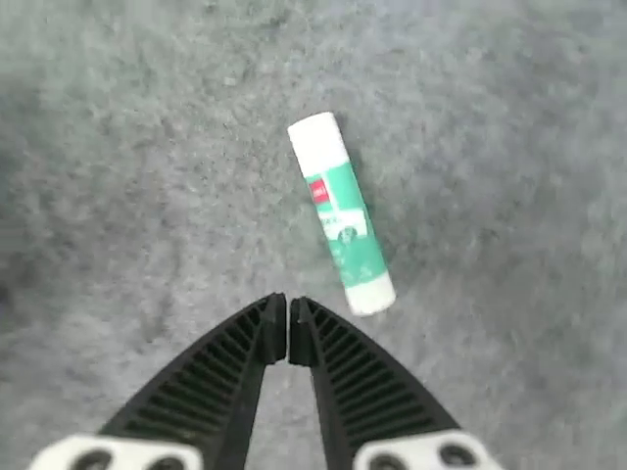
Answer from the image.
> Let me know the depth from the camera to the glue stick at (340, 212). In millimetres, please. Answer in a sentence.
The glue stick at (340, 212) is at a depth of 174 millimetres.
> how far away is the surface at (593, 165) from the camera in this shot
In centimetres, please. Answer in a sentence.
Looking through the camera, the surface at (593, 165) is about 20.0 centimetres away.
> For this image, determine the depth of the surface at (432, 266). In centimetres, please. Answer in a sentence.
The z-distance from the camera to the surface at (432, 266) is 19.5 centimetres.
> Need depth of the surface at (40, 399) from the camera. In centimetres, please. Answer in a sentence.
Looking through the camera, the surface at (40, 399) is about 18.2 centimetres away.
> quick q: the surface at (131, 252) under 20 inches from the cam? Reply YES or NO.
YES
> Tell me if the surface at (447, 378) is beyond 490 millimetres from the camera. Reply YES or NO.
NO
